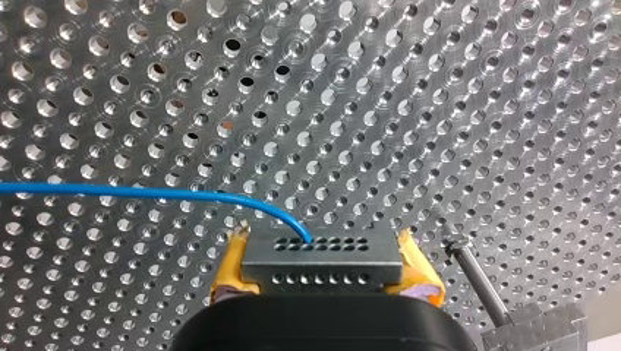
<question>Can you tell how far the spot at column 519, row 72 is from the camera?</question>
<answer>24.7 centimeters</answer>
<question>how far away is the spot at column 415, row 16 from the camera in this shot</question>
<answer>22.3 centimeters</answer>
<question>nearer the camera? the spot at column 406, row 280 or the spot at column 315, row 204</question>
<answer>the spot at column 406, row 280</answer>
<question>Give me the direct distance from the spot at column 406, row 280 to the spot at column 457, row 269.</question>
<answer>23.0 centimeters</answer>
